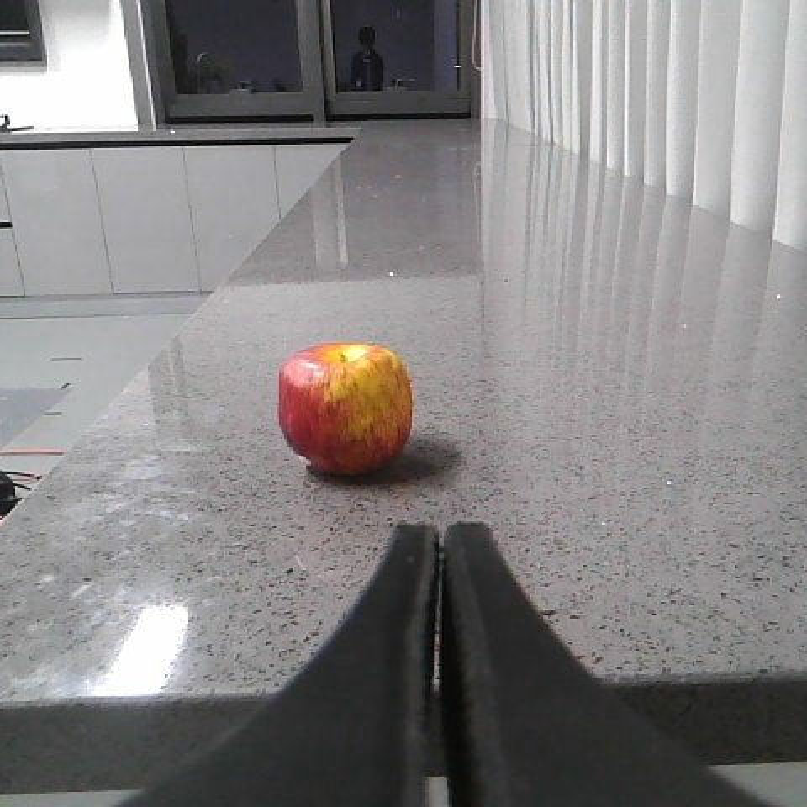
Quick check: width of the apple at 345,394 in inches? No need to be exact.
3
